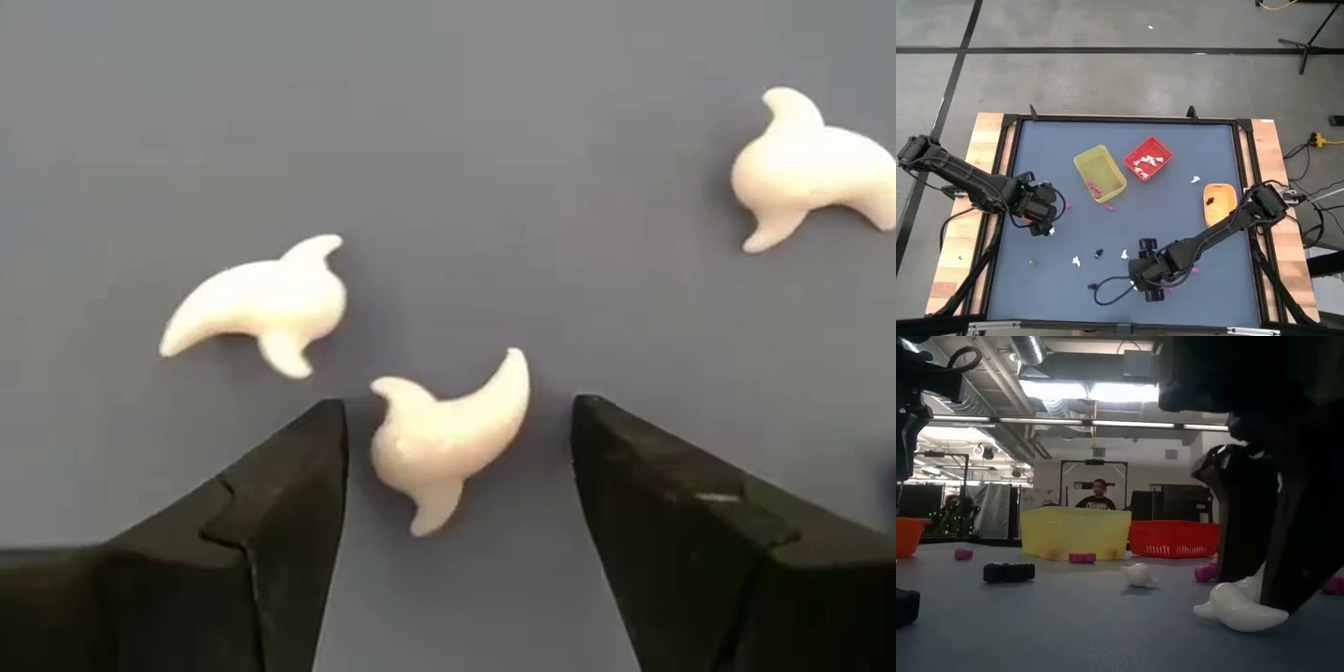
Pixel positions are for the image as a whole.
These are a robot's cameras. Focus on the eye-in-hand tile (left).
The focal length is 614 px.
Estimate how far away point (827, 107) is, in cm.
10.9
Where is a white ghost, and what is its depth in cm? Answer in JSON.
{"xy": [445, 448], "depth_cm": 10.3}
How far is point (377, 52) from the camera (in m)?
0.112
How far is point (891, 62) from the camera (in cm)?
10.9
